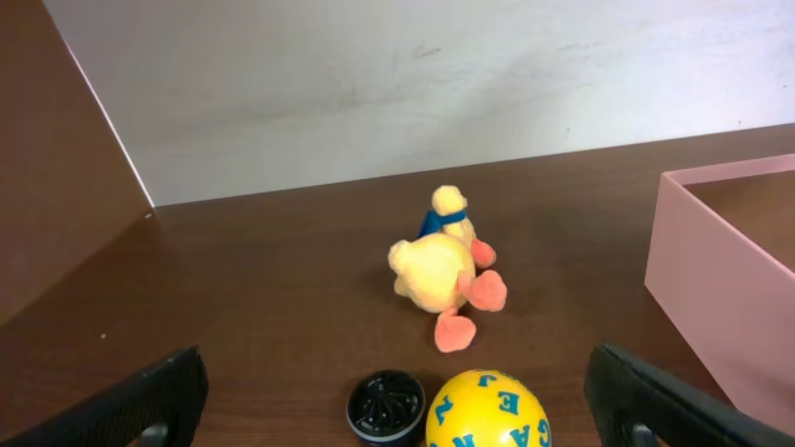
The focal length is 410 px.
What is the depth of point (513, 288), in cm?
36.4
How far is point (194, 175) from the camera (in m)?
0.69
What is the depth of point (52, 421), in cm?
6.1
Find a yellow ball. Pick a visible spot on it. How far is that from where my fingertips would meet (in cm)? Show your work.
Where the fingertips would meet: pixel (394, 367), depth ≈ 9.5 cm
Yellow ball: pixel (487, 414), depth ≈ 20.8 cm
Ahead = object depth − fingertip depth = 20.8 − 9.5 = 11.3 cm
Right of the fingertips ≈ 4.7 cm
Down from the fingertips ≈ 6.4 cm
Total distance = √(ahead² + right² + down²) = √(11.3² + 4.7² + 6.4²) = 13.8 cm
